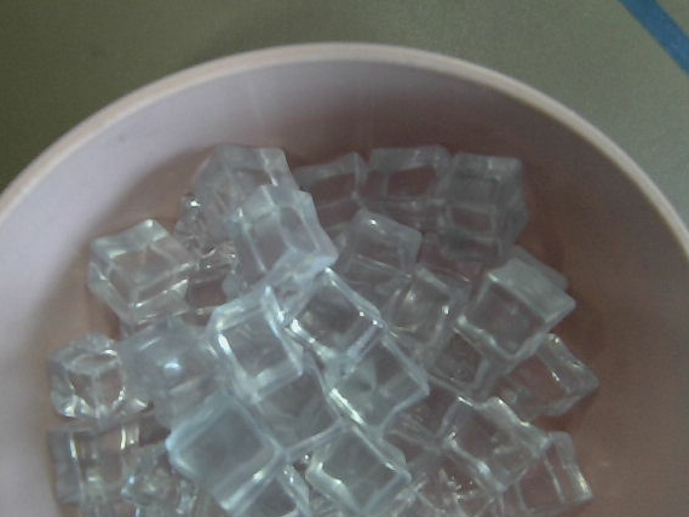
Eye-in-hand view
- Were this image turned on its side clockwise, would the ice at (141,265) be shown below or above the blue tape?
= above
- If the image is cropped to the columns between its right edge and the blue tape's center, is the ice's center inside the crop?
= no
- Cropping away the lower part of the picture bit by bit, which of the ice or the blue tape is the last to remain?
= the blue tape
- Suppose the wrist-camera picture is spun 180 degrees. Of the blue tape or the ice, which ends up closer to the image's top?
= the ice
